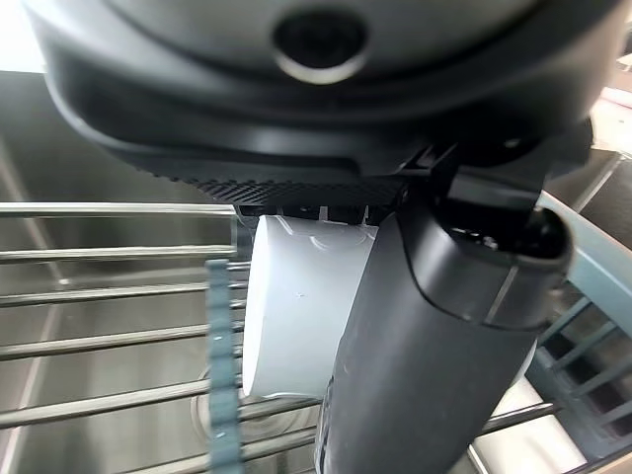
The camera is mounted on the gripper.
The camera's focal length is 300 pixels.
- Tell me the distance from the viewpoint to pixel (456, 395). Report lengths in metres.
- 0.071 metres
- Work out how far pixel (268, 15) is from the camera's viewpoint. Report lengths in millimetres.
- 40 millimetres
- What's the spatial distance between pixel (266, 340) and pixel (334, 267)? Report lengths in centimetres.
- 3.2 centimetres
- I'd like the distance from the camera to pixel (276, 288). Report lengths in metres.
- 0.094 metres
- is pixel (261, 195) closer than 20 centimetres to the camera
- yep
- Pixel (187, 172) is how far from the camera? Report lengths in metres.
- 0.065 metres
